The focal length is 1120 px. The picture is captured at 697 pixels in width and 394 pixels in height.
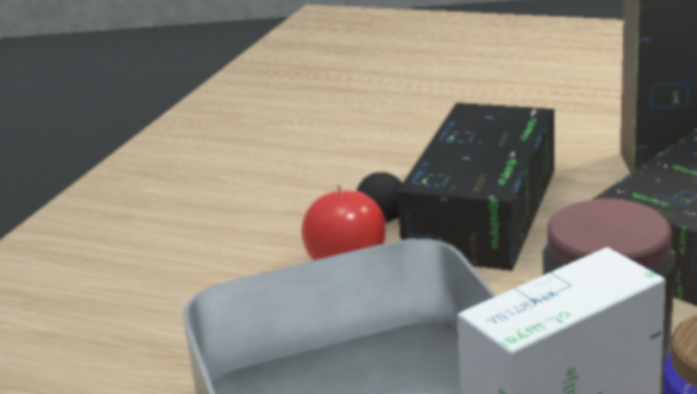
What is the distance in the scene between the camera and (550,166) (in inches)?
38.39

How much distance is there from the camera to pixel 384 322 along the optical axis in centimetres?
79.3

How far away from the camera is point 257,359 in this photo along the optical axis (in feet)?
2.534

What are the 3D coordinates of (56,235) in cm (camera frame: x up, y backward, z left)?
(-3.3, -96.8, 25.0)

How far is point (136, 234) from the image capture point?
95.9 centimetres

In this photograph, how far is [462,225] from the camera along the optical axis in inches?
33.54

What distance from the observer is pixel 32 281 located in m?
0.903

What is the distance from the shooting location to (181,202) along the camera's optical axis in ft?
3.298

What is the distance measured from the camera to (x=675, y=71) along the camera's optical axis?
0.921m

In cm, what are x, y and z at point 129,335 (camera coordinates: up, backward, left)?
(-10.1, -82.3, 15.9)

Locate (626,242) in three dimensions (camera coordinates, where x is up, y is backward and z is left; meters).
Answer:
(-0.026, -0.628, -0.156)

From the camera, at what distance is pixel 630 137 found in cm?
97.0
